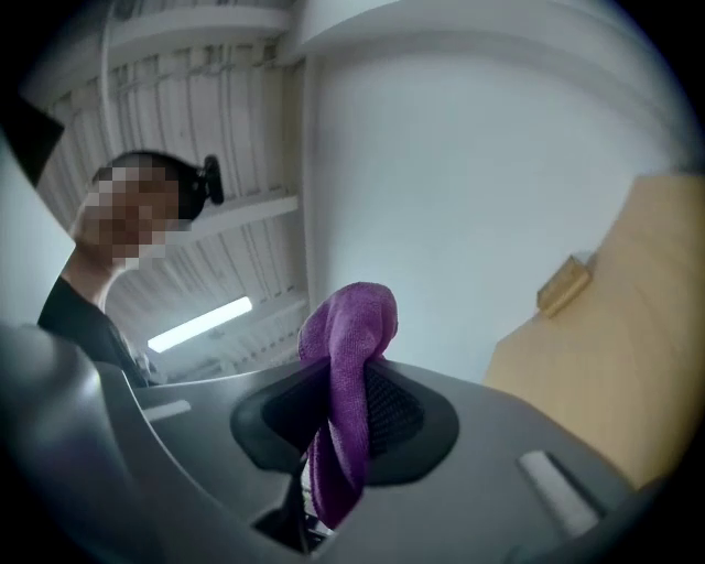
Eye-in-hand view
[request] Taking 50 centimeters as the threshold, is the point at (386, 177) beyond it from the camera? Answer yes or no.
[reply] yes
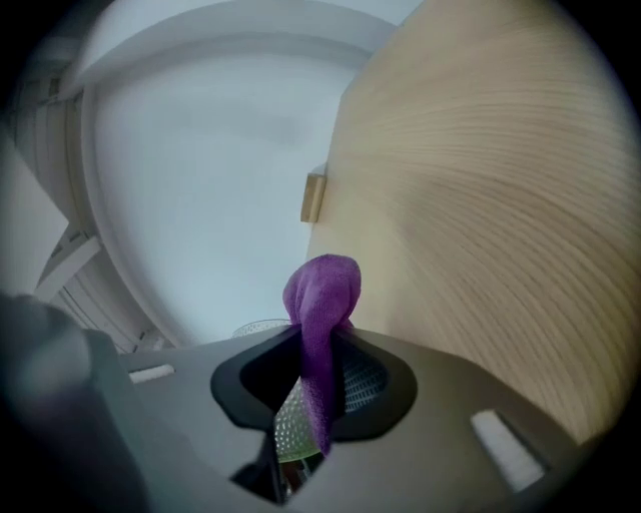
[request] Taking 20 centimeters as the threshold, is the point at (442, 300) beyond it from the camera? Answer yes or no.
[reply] no
